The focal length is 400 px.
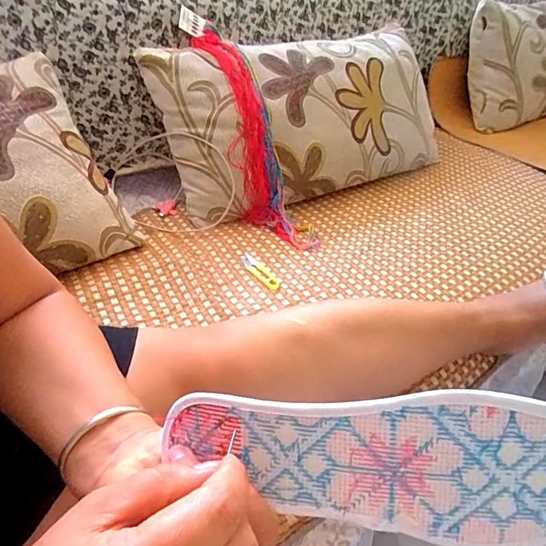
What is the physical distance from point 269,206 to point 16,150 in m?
0.402

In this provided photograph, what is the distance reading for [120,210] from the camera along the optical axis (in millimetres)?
655

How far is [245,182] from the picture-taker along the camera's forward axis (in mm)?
722

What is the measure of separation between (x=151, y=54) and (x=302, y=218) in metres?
0.410

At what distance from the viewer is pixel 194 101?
0.710 metres

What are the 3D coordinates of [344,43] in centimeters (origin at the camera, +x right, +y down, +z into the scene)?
(16.2, -52.1, 92.0)

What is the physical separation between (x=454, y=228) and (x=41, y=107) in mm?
741

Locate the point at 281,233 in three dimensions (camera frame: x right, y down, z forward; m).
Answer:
(0.014, -0.072, 0.726)

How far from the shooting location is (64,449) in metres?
0.269

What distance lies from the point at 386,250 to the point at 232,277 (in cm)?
27.8

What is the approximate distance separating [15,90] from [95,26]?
21.4 cm

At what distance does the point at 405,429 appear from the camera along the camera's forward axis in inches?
8.22

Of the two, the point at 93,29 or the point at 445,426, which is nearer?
the point at 445,426

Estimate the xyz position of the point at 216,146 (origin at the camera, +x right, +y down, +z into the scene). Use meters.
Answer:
(-0.100, -0.226, 0.715)

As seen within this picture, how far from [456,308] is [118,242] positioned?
0.499m

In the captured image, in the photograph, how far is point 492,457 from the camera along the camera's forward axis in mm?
204

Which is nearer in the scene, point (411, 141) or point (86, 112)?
point (86, 112)

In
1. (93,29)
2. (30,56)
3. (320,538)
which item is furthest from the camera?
(93,29)

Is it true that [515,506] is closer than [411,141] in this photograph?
Yes

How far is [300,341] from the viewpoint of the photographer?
1.424 feet

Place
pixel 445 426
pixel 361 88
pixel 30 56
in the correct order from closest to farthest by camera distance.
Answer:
pixel 445 426, pixel 30 56, pixel 361 88

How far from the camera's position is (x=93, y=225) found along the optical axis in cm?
60.4

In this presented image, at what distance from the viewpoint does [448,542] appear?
0.704 ft
